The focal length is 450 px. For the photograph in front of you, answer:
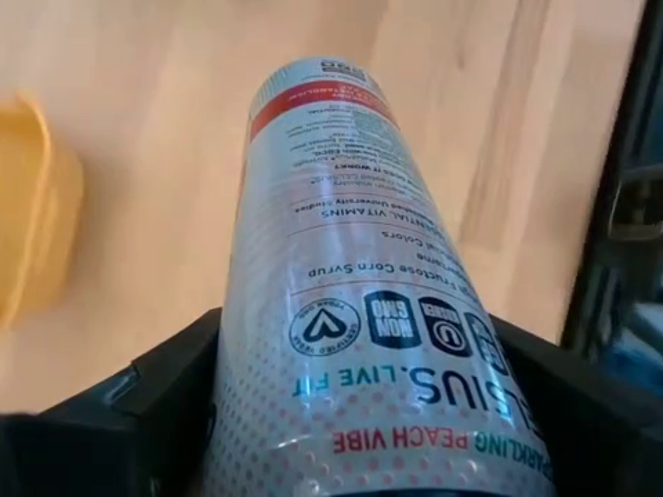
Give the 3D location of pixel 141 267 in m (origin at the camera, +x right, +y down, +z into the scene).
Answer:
(-0.133, 0.013, 0.302)

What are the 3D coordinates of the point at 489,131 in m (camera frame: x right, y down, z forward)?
(0.116, -0.086, 0.340)

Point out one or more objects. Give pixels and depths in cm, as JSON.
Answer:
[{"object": "tall silver can", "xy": [366, 318], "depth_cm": 6.9}]

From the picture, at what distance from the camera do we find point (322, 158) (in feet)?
0.341

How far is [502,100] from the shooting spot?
0.342 metres

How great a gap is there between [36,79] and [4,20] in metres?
0.047

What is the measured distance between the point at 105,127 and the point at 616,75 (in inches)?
14.99

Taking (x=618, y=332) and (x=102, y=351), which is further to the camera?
(x=618, y=332)

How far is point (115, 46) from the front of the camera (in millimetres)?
303

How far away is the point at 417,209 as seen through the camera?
97 millimetres

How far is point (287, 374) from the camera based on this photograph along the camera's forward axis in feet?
0.213

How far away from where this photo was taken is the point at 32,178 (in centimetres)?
29.3

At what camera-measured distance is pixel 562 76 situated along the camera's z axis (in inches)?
13.78

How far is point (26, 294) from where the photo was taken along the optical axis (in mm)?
230

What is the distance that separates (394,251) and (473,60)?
1.010ft

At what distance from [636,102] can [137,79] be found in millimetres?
369

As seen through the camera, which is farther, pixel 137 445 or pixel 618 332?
pixel 618 332

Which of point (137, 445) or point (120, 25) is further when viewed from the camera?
point (120, 25)
